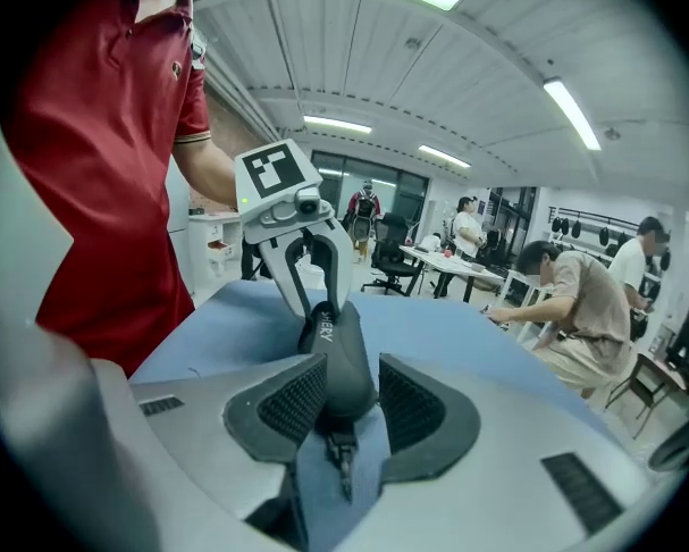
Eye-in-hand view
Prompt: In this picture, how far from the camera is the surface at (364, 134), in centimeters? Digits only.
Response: 328.2

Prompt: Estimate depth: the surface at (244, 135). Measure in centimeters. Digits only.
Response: 260.9

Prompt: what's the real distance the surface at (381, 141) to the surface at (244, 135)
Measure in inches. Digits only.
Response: 123.3

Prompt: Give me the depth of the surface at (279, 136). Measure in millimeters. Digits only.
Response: 3303

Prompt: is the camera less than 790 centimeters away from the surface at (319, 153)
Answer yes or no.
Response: Yes.

